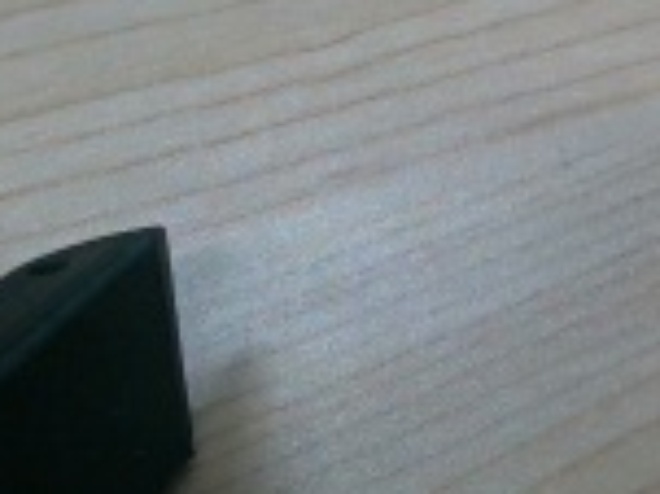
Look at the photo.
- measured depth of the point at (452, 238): 4.3 inches
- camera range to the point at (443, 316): 4.2 inches
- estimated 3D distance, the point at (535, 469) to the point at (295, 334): 1.2 inches
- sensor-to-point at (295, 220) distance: 4.5 inches
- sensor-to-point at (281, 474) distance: 4.1 inches
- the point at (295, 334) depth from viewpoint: 4.3 inches
